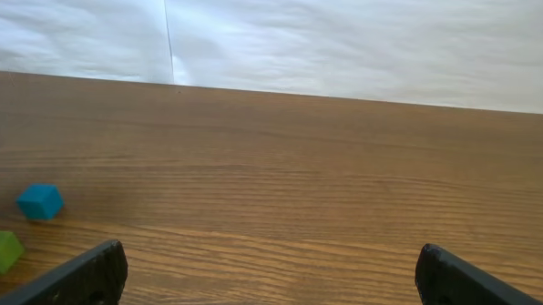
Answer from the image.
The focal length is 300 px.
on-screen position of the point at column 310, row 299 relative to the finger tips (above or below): Below.
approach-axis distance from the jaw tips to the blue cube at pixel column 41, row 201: 17cm.
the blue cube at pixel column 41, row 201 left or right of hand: Left.
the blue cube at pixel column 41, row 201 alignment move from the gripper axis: Left: 24cm, then down: 10cm.
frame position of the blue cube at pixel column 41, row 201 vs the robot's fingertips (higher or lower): Higher.
